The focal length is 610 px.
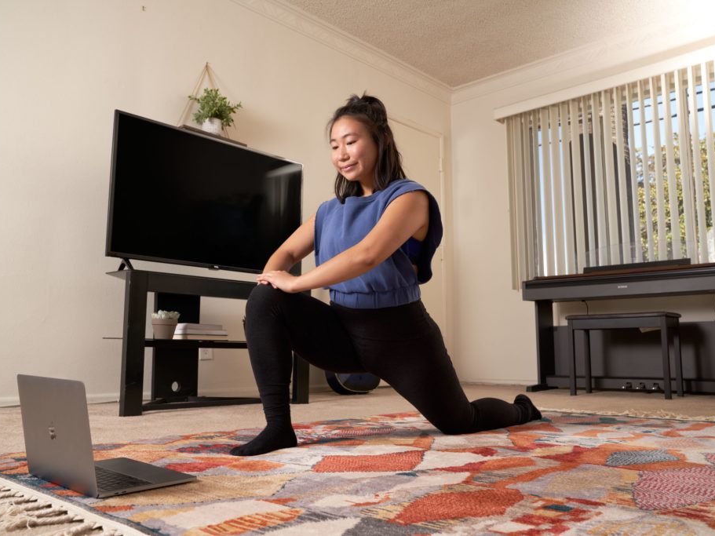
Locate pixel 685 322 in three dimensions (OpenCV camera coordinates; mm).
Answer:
(2165, 357, 4027)

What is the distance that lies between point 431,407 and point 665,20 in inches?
161

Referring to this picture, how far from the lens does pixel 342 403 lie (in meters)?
2.97

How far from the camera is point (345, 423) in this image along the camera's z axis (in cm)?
199

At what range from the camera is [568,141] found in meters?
4.85

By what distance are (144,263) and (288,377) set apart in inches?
78.0

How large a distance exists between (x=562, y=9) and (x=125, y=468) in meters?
4.28

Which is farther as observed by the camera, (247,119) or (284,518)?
(247,119)

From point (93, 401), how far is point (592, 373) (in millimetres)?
3126

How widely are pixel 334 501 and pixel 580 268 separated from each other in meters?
4.12

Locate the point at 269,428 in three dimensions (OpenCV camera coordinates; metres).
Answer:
(-0.20, 0.38, 1.42)

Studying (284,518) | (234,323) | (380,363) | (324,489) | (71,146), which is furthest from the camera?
(234,323)

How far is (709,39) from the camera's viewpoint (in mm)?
4276

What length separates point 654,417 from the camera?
225 cm

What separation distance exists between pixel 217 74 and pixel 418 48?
185 cm

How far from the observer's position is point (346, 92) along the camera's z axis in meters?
4.68

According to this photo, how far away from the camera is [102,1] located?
3240mm

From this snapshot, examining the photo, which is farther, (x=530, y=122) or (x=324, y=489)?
(x=530, y=122)

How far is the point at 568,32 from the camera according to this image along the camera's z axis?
4.61 m

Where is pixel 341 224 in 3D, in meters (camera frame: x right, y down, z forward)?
(-0.04, -0.11, 1.58)

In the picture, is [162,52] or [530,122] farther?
[530,122]

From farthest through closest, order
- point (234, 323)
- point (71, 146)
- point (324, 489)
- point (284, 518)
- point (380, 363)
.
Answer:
point (234, 323), point (71, 146), point (380, 363), point (324, 489), point (284, 518)

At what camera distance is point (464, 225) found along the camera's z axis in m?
5.48
